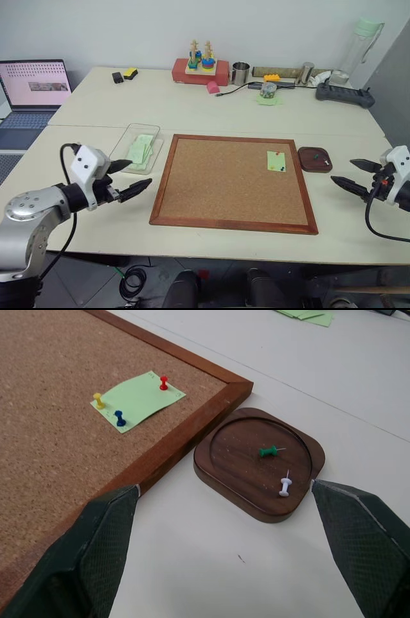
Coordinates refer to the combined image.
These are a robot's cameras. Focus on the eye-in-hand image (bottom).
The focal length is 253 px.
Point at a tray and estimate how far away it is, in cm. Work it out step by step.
Pixel: (260, 462)
Edge pixels: (214, 430), (305, 493)
Apparent size = √((305 − 214)² + (493 − 430)²) = 111 px
Actual size ≈ 8.8 cm
Distance from the camera = focal length × actual size / apparent size = 253 × 8.8 / 111 = 20.1 cm
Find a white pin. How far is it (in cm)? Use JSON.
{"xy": [284, 485], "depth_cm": 18.4}
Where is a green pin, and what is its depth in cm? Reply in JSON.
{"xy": [267, 451], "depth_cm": 20.2}
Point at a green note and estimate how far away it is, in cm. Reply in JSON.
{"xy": [137, 400], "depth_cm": 23.0}
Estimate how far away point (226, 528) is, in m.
0.18
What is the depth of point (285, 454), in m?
0.21
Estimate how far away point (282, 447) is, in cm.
21.1
